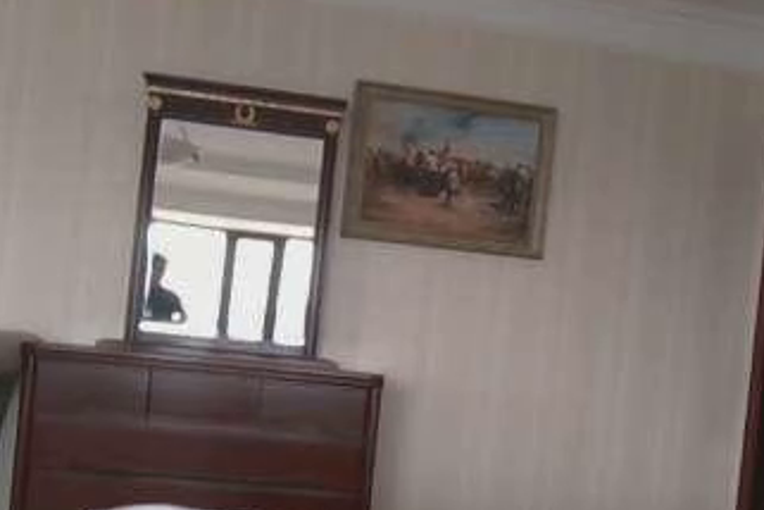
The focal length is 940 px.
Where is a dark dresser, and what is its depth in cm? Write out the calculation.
Location: (124, 425)
Edges: (20, 435), (374, 446)
Size in the image = sqrt((374 - 20)^2 + (446 - 435)^2) = 354 px
Physical size: about 113.0 cm
Distance = focal length * physical size / size in the image = 940 * 113.0 / 354 = 300.1 cm
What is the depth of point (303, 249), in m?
3.566
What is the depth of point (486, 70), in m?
3.714
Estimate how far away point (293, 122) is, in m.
3.533
